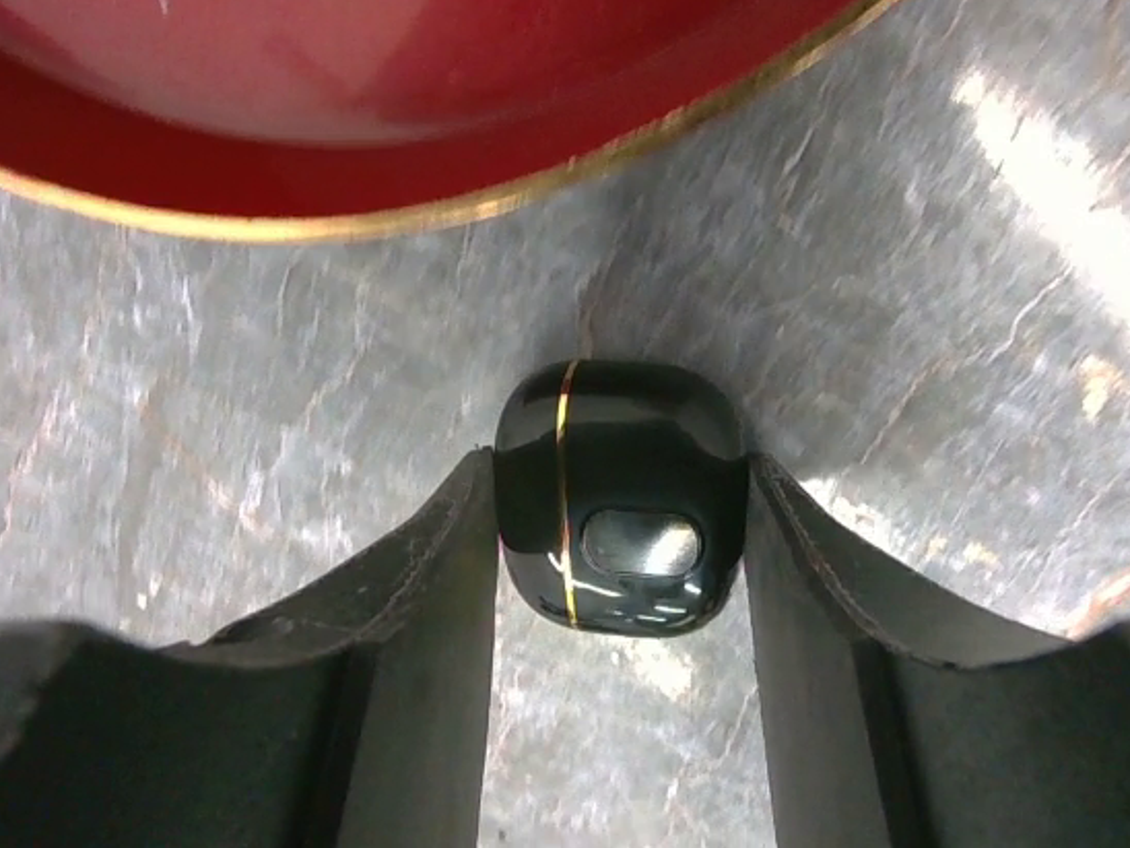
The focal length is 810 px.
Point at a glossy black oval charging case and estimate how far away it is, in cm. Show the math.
Pixel: (623, 469)
Edge pixels: (620, 364), (620, 632)
Apparent span = 632 - 364 = 268 px
Actual span ≈ 4.8 cm
Distance = focal length × actual span / apparent span = 810 × 4.8 / 268 = 14.5 cm
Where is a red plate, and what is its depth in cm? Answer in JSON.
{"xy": [260, 48], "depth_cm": 13.8}
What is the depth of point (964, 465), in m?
0.14
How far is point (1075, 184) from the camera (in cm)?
12.1
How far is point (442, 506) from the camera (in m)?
0.12
